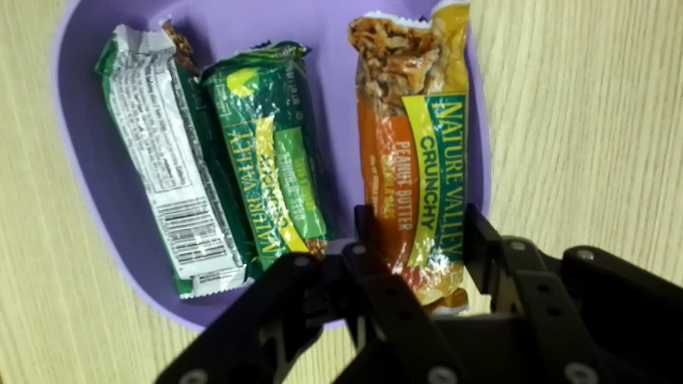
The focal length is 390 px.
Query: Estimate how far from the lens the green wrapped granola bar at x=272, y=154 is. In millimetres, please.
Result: Looks like 175 mm.
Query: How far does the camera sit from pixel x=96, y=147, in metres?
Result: Roughly 0.184 m.
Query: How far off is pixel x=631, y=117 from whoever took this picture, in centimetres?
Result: Roughly 19.9 cm from the viewpoint.
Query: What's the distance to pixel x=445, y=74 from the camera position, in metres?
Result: Approximately 0.138 m.
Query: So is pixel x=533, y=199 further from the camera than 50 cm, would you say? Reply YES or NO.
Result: NO.
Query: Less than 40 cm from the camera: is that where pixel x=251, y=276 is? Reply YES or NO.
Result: YES.
